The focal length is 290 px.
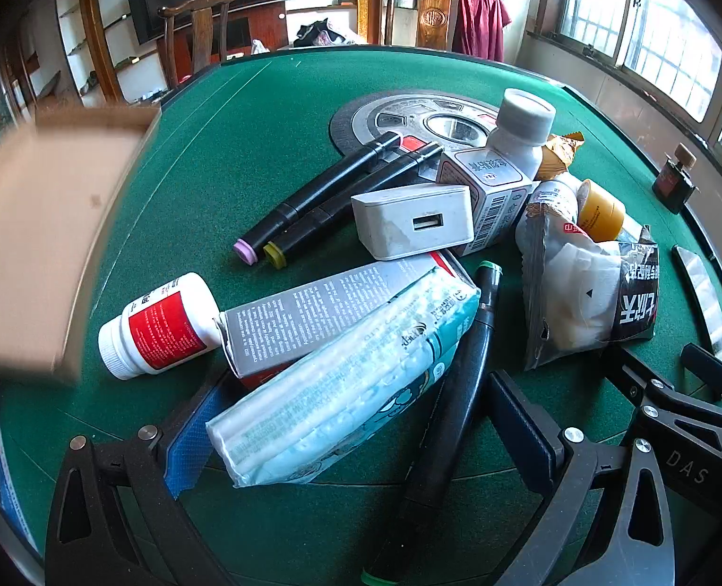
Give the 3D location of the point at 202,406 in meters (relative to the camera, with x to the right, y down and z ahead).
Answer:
(-0.052, 0.037, 0.081)

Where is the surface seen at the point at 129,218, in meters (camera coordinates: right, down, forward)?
(-0.177, -0.057, 0.166)

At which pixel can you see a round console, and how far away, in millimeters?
(412,123), 222 millimeters

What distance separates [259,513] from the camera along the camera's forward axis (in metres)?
0.080

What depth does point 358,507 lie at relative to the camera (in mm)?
84

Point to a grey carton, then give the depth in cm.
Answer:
[317,310], 9.9 cm

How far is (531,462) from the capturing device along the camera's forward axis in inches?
2.55

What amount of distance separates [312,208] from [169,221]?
0.102 m

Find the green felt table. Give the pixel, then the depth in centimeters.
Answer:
(251, 126), 22.8 centimeters

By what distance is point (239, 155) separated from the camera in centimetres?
19.8

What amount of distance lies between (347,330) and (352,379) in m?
0.015

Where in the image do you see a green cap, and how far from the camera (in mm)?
(439, 425), 91 mm

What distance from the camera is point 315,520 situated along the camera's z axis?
3.17 inches

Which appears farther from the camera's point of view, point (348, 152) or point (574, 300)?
point (348, 152)

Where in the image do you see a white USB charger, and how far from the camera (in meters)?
[412,221], 0.108 meters

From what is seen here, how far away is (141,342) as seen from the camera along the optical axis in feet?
0.292

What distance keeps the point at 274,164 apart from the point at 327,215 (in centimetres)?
8.5

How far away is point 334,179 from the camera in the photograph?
156 mm

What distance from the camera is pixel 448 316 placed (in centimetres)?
8.3

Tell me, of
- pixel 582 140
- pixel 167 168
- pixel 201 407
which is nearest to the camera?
pixel 201 407

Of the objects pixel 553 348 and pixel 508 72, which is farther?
pixel 508 72

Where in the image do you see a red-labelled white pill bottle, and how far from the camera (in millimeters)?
(160, 325), 91 millimeters

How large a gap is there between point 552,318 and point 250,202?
0.567 feet
